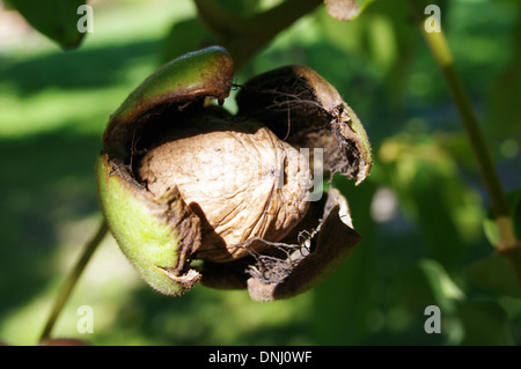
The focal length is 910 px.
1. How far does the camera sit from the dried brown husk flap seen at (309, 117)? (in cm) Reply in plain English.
I'd estimate 22 centimetres.
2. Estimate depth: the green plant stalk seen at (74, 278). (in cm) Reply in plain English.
The green plant stalk seen at (74, 278) sits about 24 centimetres away.
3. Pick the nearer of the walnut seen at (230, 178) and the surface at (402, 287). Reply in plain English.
The walnut seen at (230, 178) is the nearer one.
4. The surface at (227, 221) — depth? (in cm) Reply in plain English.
Roughly 20 centimetres from the viewpoint.
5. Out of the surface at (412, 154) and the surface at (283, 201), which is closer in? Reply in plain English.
Should be the surface at (283, 201).
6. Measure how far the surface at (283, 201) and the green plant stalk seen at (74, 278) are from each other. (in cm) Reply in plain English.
My estimate is 7 centimetres.
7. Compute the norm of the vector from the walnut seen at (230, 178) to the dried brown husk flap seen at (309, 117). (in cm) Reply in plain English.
It's about 3 centimetres.
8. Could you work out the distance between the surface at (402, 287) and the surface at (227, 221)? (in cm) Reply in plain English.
Best guess: 11 centimetres.
